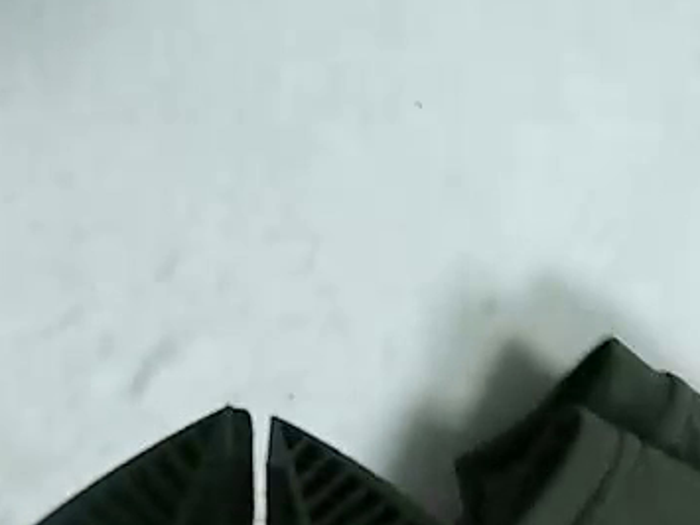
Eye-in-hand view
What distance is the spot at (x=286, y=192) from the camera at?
It's 244 millimeters away.

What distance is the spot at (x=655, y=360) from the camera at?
It's 271 millimeters away.

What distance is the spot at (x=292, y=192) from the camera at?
It's 244 millimeters away.

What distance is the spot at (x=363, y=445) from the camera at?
It's 250 millimeters away.

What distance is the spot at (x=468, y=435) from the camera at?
It's 258 millimeters away.

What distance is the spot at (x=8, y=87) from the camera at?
It's 226 millimeters away.

